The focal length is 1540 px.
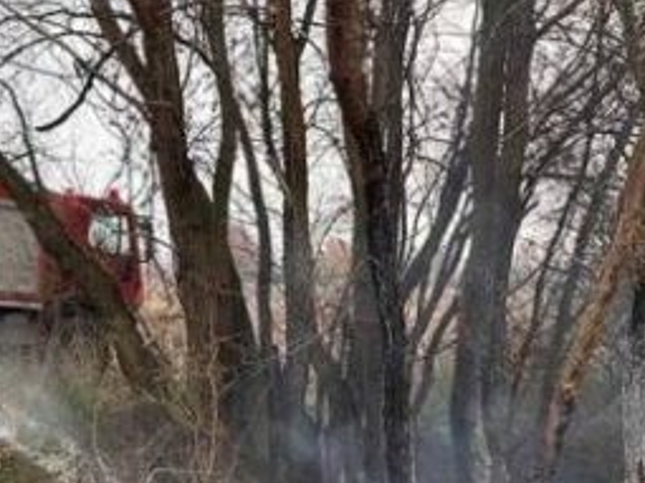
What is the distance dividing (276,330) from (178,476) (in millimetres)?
2614

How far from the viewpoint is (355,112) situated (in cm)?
702

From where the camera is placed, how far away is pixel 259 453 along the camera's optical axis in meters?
11.2

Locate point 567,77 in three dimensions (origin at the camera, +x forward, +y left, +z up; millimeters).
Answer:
(10084, -1596, 1070)

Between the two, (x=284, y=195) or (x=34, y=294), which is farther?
(x=34, y=294)

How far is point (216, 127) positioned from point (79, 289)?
1.61m

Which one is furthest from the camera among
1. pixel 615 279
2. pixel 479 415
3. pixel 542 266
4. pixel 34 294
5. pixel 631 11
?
pixel 34 294

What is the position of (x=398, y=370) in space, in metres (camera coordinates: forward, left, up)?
(7.43, -0.36, -0.62)

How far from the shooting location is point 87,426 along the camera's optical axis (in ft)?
34.2

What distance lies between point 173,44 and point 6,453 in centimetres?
306

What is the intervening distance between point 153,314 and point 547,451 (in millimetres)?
5824

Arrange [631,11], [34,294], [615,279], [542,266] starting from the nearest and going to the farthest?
1. [615,279]
2. [631,11]
3. [542,266]
4. [34,294]

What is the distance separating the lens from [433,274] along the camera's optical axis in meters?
10.7

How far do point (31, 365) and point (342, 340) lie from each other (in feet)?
8.68

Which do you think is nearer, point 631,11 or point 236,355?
point 631,11

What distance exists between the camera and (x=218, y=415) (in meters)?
9.71

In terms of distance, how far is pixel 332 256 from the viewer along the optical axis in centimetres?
1153

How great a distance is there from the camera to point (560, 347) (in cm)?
1090

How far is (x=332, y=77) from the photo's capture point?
22.8ft

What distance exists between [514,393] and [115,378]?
2840 millimetres

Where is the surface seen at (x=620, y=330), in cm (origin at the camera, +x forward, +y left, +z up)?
(881, -170, -50)

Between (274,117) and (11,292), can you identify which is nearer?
(274,117)

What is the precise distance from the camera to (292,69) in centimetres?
909
